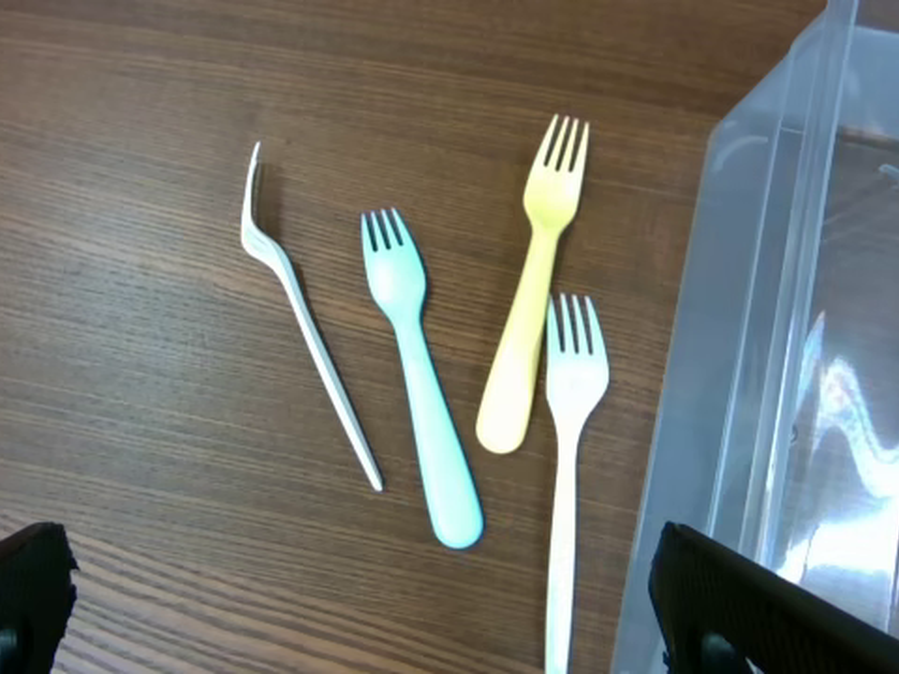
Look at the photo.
What distance along the pointing axis separates the jaws from the blue fork at (x=390, y=251)? Report lengths in centimeters.
Answer: 19.5 centimetres.
What distance along the pointing axis separates the jaws from the thin white fork at (x=577, y=362)? Report lengths in centimeters.
Answer: 16.3 centimetres.
What distance along the pointing axis separates the jaws from the container at (x=806, y=452)? Report lengths in centimeters.
Answer: 14.9 centimetres.
What distance along the pointing axis separates the jaws from the yellow fork at (x=557, y=175)? Report lengths in centimeters.
Answer: 22.1 centimetres.
Is the arm lined up on the blue fork at (x=390, y=251), give or take 4 centimetres?
Answer: Yep.
How far do I shift left or right to line up with the yellow fork at (x=557, y=175)? Report lengths in centimeters.
Answer: Right 9.1 centimetres.
Is the container at (x=806, y=452) right of the gripper or left of it?
Answer: Right.
End effector frame, image vertical: up or down toward the yellow fork at (x=557, y=175)?
Answer: Up.
